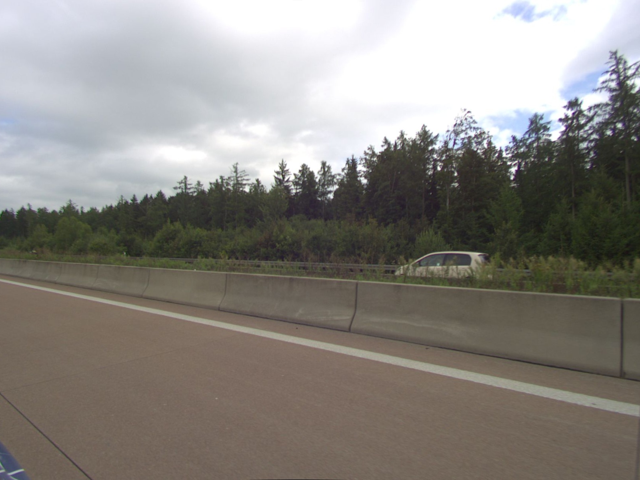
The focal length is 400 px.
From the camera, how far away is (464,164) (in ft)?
238

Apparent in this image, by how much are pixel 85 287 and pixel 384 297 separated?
1158 cm

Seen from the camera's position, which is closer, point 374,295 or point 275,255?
point 374,295

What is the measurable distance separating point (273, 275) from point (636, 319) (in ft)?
21.3

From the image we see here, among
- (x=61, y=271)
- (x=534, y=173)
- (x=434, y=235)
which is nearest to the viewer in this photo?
(x=61, y=271)

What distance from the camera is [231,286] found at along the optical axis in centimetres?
884

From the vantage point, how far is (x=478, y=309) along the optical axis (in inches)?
216

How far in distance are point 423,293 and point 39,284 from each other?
15.8 metres

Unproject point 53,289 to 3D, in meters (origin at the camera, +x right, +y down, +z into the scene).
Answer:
(-9.13, 1.66, 13.21)

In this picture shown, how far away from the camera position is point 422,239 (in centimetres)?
4989

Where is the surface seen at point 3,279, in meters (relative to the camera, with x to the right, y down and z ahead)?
(-14.87, 1.78, 18.00)

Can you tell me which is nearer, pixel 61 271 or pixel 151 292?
pixel 151 292

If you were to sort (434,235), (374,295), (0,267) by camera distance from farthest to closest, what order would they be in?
(434,235), (0,267), (374,295)

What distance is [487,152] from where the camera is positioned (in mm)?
68185

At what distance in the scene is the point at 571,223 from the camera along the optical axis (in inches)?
1694

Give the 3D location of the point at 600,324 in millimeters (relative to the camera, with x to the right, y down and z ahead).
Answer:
(3171, 931, 4692)

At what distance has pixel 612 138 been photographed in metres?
65.0

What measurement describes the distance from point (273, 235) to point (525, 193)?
4169cm

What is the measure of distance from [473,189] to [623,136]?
20.7m

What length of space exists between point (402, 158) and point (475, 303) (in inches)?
2798

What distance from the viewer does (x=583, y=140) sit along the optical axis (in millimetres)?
63995

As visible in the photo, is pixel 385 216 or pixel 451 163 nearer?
pixel 451 163

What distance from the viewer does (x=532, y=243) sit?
5906cm
